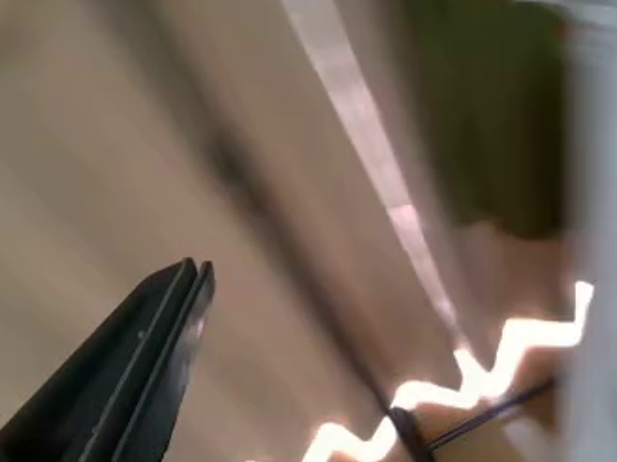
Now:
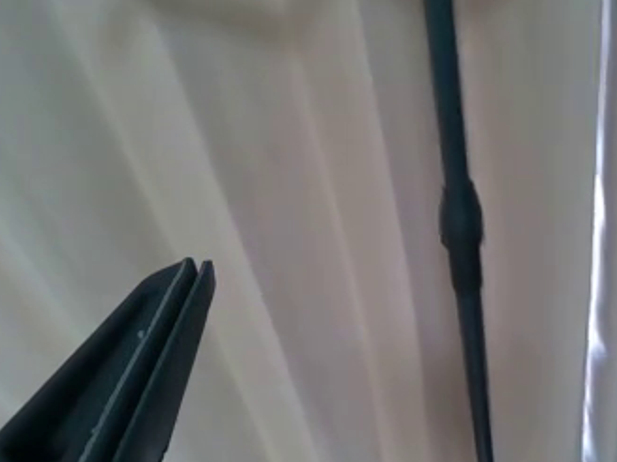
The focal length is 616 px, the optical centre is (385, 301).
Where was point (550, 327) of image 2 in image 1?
[369, 221]
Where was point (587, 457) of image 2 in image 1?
[452, 318]
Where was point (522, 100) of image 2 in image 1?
[256, 41]
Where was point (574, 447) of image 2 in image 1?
[435, 319]
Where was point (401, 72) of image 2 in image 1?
[142, 50]
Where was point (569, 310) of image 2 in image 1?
[376, 202]
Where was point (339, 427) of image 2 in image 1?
[235, 370]
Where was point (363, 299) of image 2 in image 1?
[204, 252]
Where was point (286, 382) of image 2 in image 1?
hidden
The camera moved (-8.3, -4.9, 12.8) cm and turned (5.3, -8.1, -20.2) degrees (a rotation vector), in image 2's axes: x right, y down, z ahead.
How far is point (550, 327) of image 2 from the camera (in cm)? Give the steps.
Match in image 1: (369, 221)
Lens distortion: small
With the camera's turn undone = (369, 221) rotated by (-5.3, 8.1, 20.2) degrees = (473, 292)
Disparity in x = 473 - 550 = -77 px
Pixels from centre = 473 - 385 = 88 px
Depth = (focal length · move right - pixels from centre · move ahead) / disparity = (616 · (-8.3) - 88 · 12.8) / (-77) = (-5112.8 - 1126.4) / (-77) = -6239.2 / (-77) = 81.0 cm
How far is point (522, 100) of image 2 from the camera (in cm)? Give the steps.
Match in image 1: (256, 41)
Lens distortion: small
With the camera's turn undone = (256, 41) rotated by (-5.3, 8.1, 20.2) degrees = (429, 95)
Disparity in x = 429 - 522 = -93 px
Pixels from centre = 429 - 385 = 44 px
Depth = (focal length · move right - pixels from centre · move ahead) / disparity = (616 · (-8.3) - 44 · 12.8) / (-93) = (-5112.8 - 563.2) / (-93) = -5676 / (-93) = 61.0 cm
